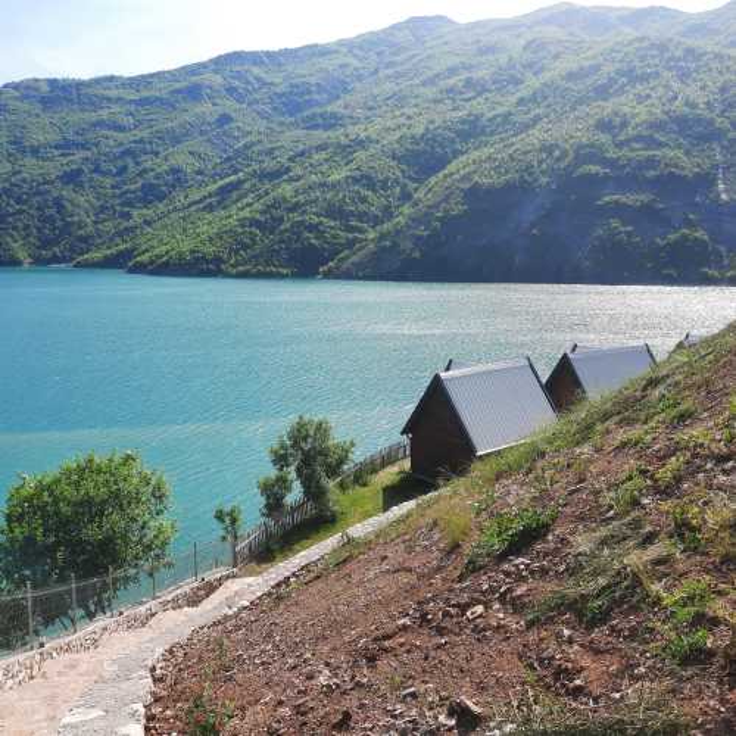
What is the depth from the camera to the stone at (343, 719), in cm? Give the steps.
Opposite edges: (349, 709), (335, 731)
Physical span across the view: about 27.2 cm
Span in the image = sqrt((349 - 335)^2 + (731 - 709)^2) = 26 px
Focal length: about 720 px
Distance from the camera = focal length * physical span / span in the image = 720 * 27.2 / 26 = 753.2 cm
